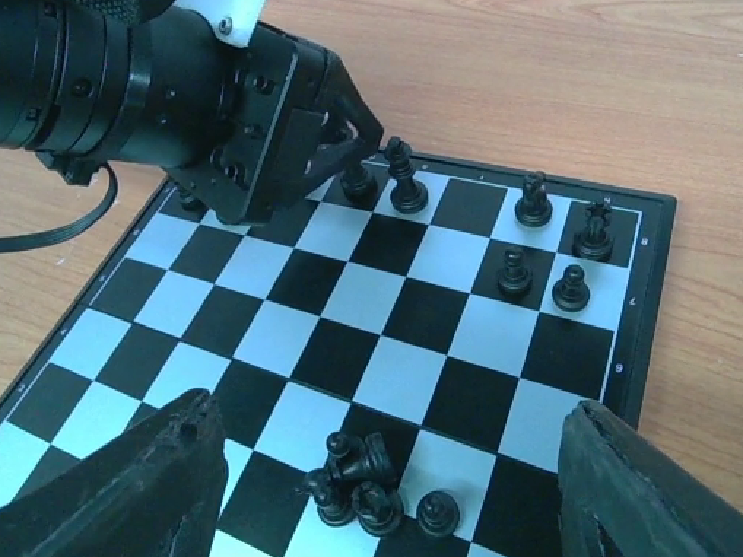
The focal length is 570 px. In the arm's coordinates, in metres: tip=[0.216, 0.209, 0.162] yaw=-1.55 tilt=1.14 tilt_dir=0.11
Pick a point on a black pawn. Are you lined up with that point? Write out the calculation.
Black pawn: pixel (570, 293)
Spot straight below the gripper: (474, 546)
Gap right in the picture: about 0.049 m
Gap up in the picture: about 0.092 m
Picture right, in the arm's axes = (cos(yaw), sin(yaw)) = (cos(-1.55), sin(-1.55)) = (0.021, -1.000)
Picture up, in the arm's axes = (-sin(yaw), cos(yaw)) = (1.000, 0.021)
Move = gap right * picture right + gap up * picture up = 0.049 * (0.021, -1.000) + 0.092 * (1.000, 0.021) = (0.093, -0.047) m
New position = tip + move = (0.216, 0.209) + (0.093, -0.047) = (0.309, 0.162) m
Distance to move = sqrt(0.093^2 + (-0.047)^2) = 0.104 m
Lined up (within 0.02 m)? 0.104 >= 0.02, so no
